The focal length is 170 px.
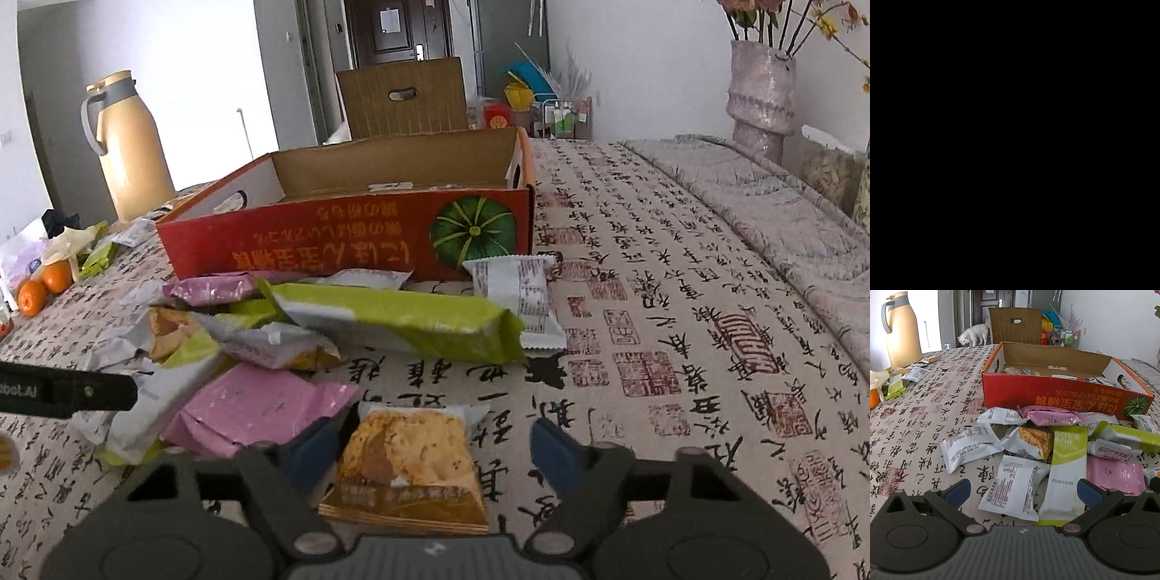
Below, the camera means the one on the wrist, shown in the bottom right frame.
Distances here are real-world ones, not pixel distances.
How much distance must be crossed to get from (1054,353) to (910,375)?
0.407 metres

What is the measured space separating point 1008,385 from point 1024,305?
15.208ft

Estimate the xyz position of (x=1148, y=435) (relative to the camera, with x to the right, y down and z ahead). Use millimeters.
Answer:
(198, -1, 189)

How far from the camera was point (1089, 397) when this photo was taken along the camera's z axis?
0.257m

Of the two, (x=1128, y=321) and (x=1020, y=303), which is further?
(x=1020, y=303)

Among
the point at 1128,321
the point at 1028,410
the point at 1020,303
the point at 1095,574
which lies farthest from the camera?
the point at 1020,303

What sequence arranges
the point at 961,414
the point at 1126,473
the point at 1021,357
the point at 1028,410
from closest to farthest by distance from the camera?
the point at 1126,473, the point at 1028,410, the point at 961,414, the point at 1021,357

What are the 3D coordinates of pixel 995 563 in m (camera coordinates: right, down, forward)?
(-0.007, 0.040, 0.041)

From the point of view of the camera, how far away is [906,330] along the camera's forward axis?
1.360ft

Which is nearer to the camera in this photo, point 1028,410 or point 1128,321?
point 1028,410

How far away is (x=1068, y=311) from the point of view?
1938 mm

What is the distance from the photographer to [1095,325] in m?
1.312

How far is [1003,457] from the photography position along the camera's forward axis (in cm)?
21.2

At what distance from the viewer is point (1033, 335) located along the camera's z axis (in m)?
1.073

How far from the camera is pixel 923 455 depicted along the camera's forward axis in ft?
0.706

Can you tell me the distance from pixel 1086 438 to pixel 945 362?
1.634 feet

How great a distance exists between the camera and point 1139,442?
188 millimetres

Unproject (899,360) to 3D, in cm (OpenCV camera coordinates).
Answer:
(-43.8, -27.8, 46.7)

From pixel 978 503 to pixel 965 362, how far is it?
0.451 meters

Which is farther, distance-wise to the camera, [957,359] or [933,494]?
[957,359]

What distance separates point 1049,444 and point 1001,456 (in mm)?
65

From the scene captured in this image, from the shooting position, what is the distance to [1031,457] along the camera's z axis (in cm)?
20.5

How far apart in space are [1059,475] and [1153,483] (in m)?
0.132
